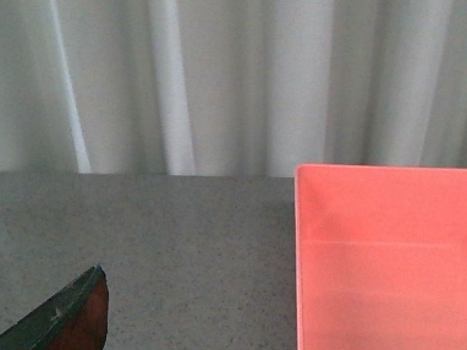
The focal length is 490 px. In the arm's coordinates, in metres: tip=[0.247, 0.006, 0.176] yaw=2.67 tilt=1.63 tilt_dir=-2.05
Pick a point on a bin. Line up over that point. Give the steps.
Bin: pixel (422, 302)
Spot straight below the gripper: below the image
Error right in the image ≈ 0.149 m
Error up in the image ≈ 0.303 m
Image right, in the arm's axes = (cos(yaw), sin(yaw)) = (cos(2.67), sin(2.67)) = (-0.891, 0.454)
Image up, in the arm's axes = (-sin(yaw), cos(yaw)) = (-0.454, -0.891)
Move = error right × image right + error up × image up = 0.149 × (-0.891, 0.454) + 0.303 × (-0.454, -0.891) = (-0.270, -0.202) m
Target = tip + move = (0.247, 0.006) + (-0.270, -0.202) = (-0.023, -0.196) m
Distance to move = √((-0.270)² + (-0.202)²) = 0.337 m
Lined up to begin with (within 0.02 m)? 0.337 ≥ 0.02, so no
